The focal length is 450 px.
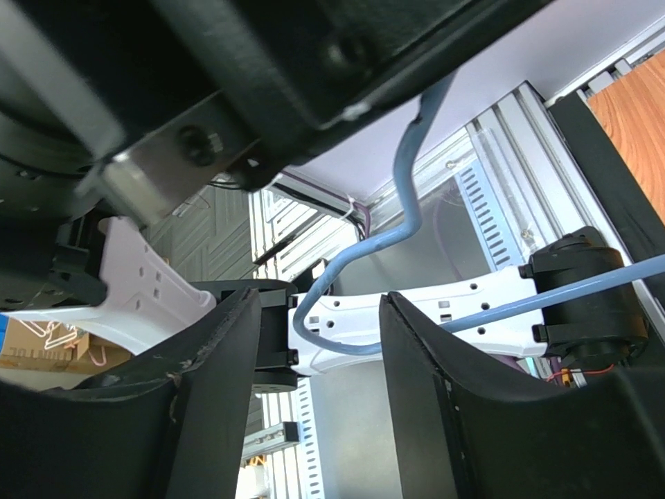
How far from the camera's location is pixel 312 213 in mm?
813

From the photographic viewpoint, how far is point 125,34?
0.061 m

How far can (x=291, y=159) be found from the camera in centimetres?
6.3

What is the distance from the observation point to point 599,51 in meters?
0.511

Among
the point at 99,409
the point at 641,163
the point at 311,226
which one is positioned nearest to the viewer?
the point at 99,409

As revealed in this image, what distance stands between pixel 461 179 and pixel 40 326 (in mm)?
3420

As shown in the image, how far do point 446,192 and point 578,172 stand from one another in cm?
16.5

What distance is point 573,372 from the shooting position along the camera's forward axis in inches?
17.14

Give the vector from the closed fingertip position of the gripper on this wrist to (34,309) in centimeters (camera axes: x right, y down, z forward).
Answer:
(-12.7, 1.0, 4.3)

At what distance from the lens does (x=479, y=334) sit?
33.2 cm

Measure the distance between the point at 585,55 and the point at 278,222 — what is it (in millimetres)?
568

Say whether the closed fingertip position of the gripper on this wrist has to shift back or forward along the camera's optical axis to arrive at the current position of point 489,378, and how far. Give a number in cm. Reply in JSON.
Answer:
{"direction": "back", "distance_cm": 7.5}

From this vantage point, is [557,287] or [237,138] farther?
[557,287]

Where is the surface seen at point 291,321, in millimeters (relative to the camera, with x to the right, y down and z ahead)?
(-34, 59, 367)

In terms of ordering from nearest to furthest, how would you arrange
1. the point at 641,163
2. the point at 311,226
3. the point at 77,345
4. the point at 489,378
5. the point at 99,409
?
the point at 99,409 < the point at 489,378 < the point at 641,163 < the point at 311,226 < the point at 77,345

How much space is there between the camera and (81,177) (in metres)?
0.120

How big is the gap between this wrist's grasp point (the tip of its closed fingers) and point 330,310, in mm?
211

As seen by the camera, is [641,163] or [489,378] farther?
[641,163]

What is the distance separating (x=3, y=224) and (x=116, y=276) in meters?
0.077

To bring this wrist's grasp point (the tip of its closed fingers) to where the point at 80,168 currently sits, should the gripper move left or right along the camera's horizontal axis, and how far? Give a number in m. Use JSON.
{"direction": "left", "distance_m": 0.061}

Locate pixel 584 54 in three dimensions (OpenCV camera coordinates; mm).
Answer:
(291, -225, 518)

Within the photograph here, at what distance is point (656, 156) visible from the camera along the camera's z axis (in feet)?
1.430

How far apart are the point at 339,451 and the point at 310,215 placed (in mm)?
395

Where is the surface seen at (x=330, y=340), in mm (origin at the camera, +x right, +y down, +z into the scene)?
(-2, 72, 354)

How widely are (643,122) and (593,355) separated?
0.276 metres

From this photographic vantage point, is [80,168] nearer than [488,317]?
Yes

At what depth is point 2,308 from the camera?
0.579 feet
